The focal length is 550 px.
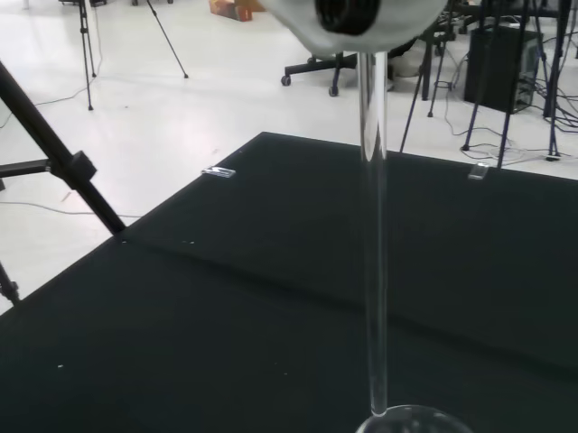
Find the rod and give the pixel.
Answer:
[372, 235]

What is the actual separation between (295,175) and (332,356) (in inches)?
13.23

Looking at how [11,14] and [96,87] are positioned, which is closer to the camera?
[96,87]

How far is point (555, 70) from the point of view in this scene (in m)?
2.437

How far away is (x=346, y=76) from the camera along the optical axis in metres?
3.372

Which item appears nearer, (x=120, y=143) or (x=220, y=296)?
(x=220, y=296)

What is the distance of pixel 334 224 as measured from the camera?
64.4 cm

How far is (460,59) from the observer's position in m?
3.521

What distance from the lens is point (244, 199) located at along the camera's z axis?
2.318 feet

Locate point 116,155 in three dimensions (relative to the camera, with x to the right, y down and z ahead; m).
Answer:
(-0.821, -0.291, 2.603)

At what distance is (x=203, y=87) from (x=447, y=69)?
1479mm

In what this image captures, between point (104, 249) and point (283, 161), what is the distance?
28.5cm

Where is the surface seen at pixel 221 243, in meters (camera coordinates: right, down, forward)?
(-0.079, 0.029, 0.624)

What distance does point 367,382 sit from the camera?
443 millimetres

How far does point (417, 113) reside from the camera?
2.836 metres

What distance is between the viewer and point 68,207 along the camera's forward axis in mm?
2167

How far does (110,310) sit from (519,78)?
2.579 m

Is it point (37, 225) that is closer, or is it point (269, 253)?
point (269, 253)
